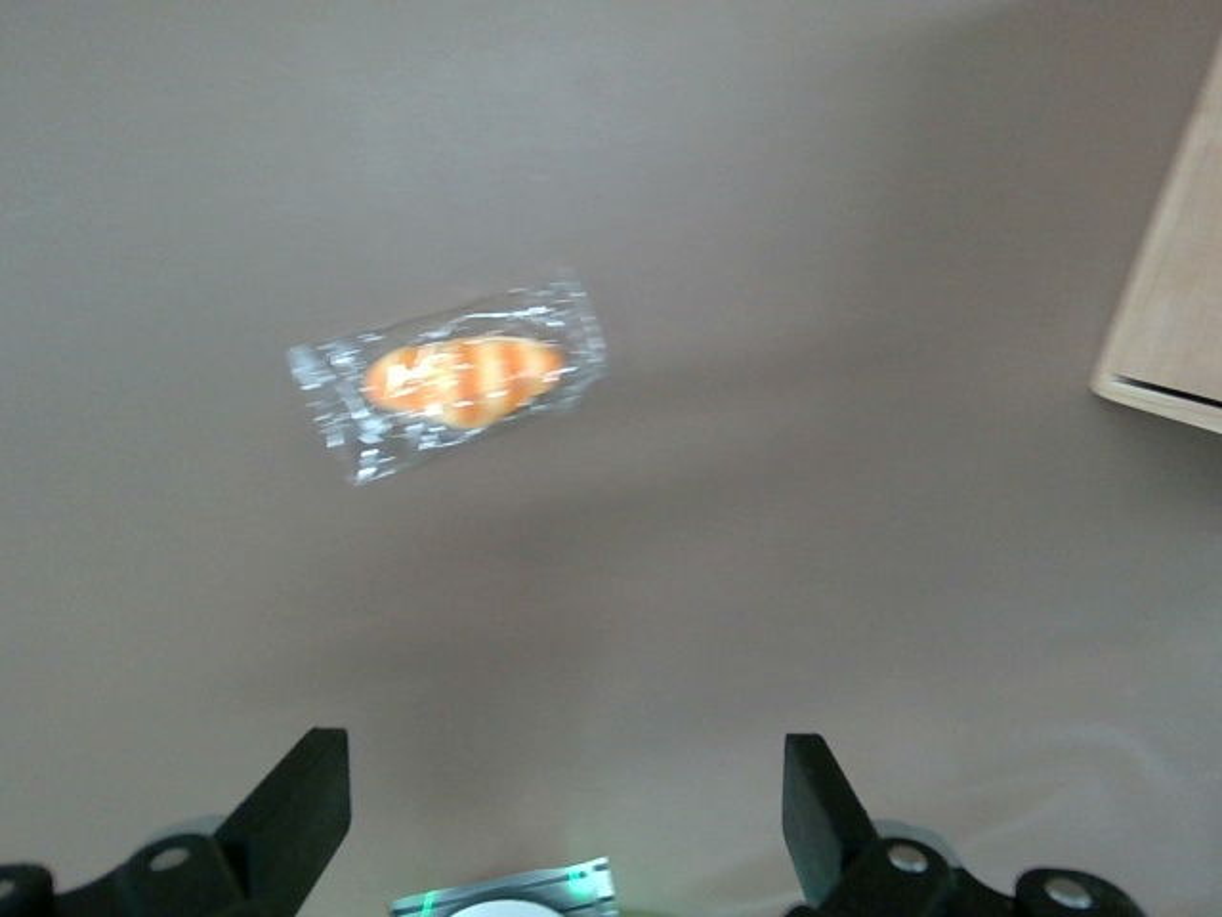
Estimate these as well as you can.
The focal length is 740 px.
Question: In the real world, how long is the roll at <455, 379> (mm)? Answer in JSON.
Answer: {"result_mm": 197}

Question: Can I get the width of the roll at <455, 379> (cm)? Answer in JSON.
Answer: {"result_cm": 8.4}

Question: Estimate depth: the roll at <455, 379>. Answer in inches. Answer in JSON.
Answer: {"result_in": 18.8}

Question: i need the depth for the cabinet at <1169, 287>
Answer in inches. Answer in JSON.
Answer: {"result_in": 19.8}

